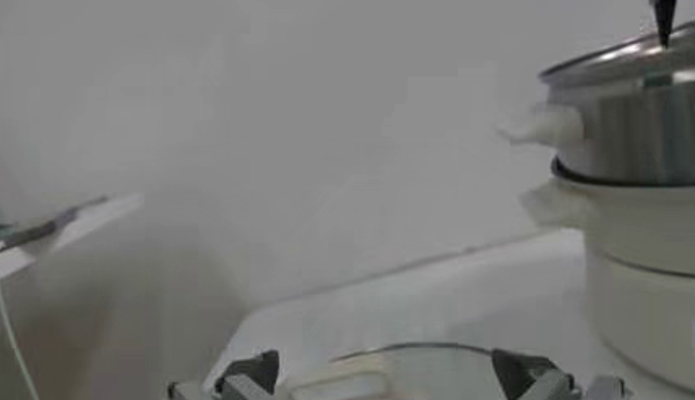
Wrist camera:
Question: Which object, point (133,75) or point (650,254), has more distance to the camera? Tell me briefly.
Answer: Point (133,75), I'd say.

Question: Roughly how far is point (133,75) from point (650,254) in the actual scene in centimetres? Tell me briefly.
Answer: Roughly 64.4 centimeters in a straight line.

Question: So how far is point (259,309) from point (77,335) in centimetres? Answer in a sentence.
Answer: They're about 29.2 centimeters apart.

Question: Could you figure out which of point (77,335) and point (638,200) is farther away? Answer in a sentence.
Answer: The more distant is point (77,335).

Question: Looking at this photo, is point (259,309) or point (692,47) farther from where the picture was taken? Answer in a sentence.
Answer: Point (259,309) is more distant.

